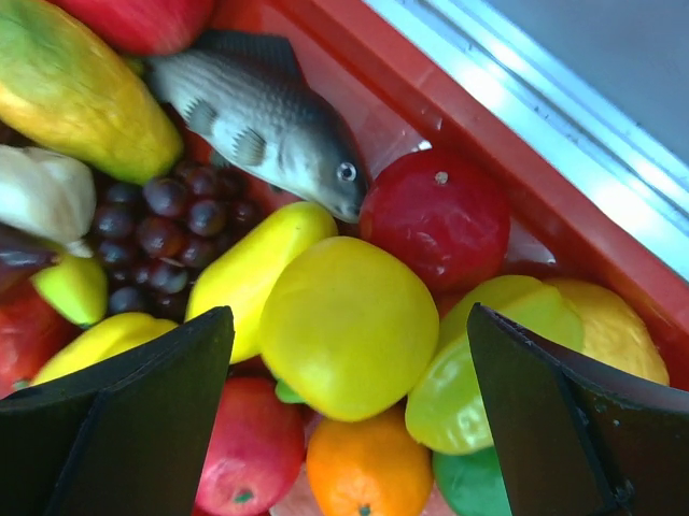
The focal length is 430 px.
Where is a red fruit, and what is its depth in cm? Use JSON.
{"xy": [435, 220], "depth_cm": 18.3}
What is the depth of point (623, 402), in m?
0.066
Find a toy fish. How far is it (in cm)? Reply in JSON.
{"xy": [263, 123], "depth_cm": 22.2}
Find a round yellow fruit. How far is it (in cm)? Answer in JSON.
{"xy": [334, 349], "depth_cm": 15.9}
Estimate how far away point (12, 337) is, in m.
0.222
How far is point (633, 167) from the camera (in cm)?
23.5
